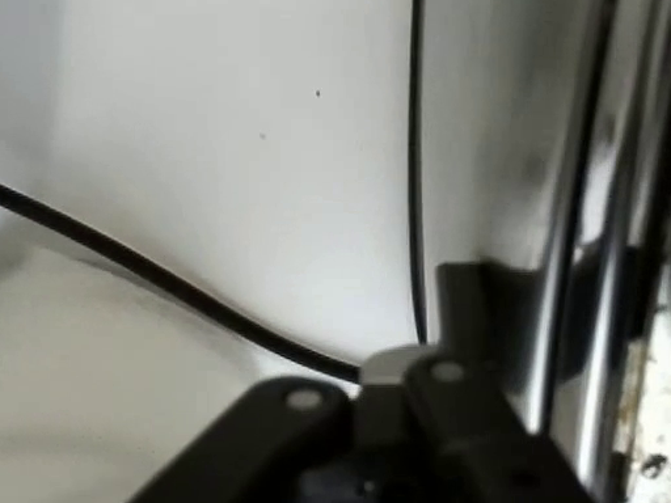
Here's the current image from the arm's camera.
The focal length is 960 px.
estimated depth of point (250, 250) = 14 inches.
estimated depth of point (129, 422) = 12 inches.
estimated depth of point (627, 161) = 5 inches.
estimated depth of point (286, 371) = 15 inches.
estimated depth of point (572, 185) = 5 inches.
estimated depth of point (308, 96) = 13 inches.
